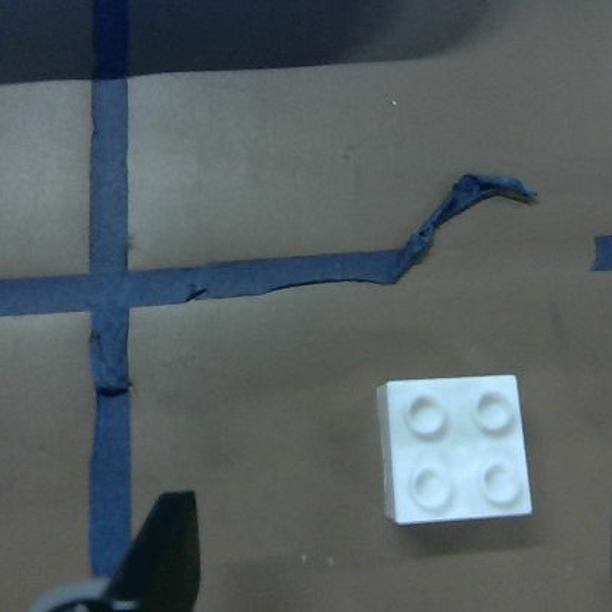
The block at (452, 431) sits 0.021 m from the gripper's fingertips.
